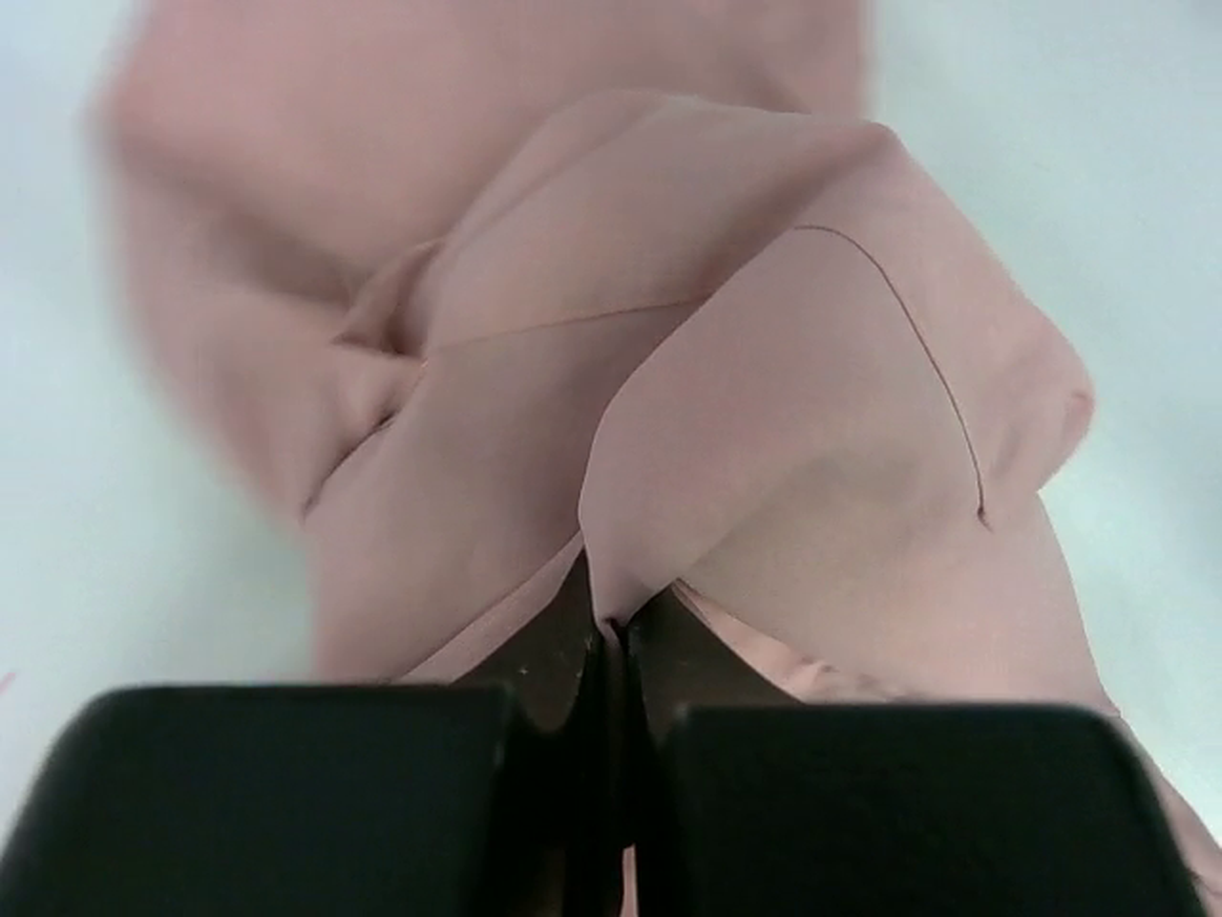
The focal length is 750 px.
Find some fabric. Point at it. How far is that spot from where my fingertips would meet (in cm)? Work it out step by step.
Where the fingertips would meet: at (613, 555), depth: about 14.9 cm
Fabric: at (524, 281), depth: about 18.3 cm
Forward = object depth - fingertip depth = 18.3 - 14.9 = 3.4 cm
Right of the fingertips: about -2.2 cm
Down from the fingertips: about -6.3 cm
Straight-line distance = sqrt(forward^2 + right^2 + down^2) = sqrt(3.4^2 + (-2.2)^2 + (-6.3)^2) = 7.5 cm
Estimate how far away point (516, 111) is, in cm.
19.9
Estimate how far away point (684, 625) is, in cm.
9.8
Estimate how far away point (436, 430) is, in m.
0.185
